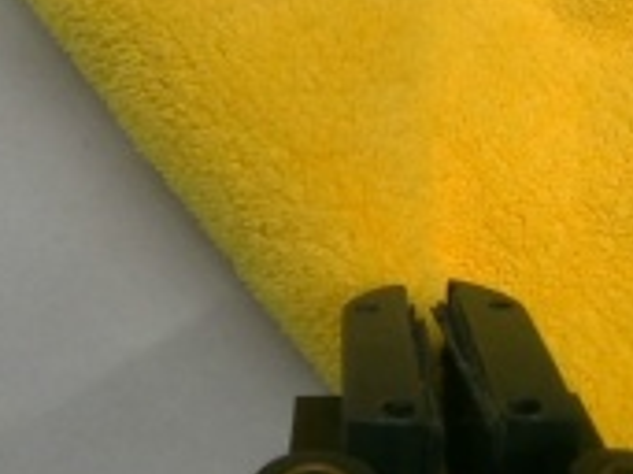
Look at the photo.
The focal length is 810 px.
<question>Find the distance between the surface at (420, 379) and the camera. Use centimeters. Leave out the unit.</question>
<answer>7.8</answer>
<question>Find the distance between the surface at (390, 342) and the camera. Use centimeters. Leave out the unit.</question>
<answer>8.5</answer>
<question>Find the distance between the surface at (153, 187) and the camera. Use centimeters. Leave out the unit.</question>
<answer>13.4</answer>
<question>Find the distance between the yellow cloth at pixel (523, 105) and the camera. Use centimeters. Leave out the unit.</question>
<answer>12.2</answer>
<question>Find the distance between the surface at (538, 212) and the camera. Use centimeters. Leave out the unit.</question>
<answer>11.1</answer>
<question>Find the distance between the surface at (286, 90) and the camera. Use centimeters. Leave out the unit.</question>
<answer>11.1</answer>
